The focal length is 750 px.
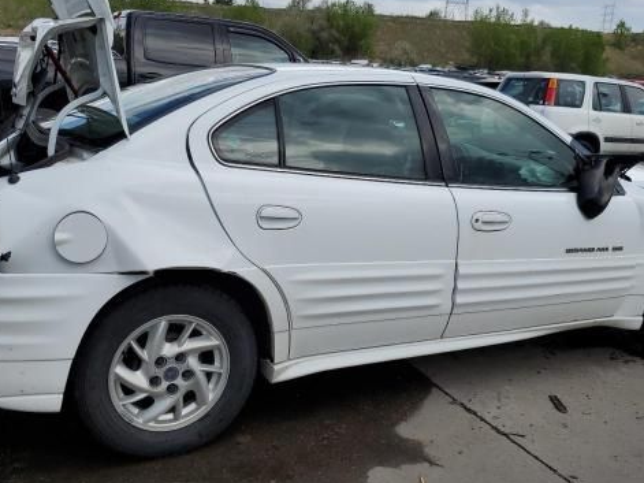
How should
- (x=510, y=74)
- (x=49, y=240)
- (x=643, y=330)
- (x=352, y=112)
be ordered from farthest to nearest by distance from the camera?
(x=510, y=74), (x=643, y=330), (x=352, y=112), (x=49, y=240)

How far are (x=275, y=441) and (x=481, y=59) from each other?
2524 inches

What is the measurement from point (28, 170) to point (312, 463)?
165 cm

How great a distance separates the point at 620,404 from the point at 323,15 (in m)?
58.5

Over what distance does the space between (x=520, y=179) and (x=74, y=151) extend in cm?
214

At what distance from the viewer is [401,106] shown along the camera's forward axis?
352 centimetres

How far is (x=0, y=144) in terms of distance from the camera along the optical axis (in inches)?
144

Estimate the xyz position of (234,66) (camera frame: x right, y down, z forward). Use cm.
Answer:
(-45, -90, 386)

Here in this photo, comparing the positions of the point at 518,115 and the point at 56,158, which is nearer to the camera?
the point at 56,158

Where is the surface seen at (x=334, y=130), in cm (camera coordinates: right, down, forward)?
(5, -49, 332)

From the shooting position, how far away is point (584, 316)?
4073 mm

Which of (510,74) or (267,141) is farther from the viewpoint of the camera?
(510,74)

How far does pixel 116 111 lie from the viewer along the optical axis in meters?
2.99

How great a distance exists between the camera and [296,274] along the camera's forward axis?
310 centimetres

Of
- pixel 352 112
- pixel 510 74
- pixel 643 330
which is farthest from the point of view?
pixel 510 74

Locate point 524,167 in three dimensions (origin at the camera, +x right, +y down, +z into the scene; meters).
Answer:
(1.05, -0.38, 3.83)

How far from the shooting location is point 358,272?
325cm

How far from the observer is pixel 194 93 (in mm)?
3265

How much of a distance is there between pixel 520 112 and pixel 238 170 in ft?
5.53

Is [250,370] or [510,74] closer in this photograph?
[250,370]

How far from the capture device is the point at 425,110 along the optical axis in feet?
11.6

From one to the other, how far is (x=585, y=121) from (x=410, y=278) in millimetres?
10721

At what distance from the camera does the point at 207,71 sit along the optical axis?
380cm
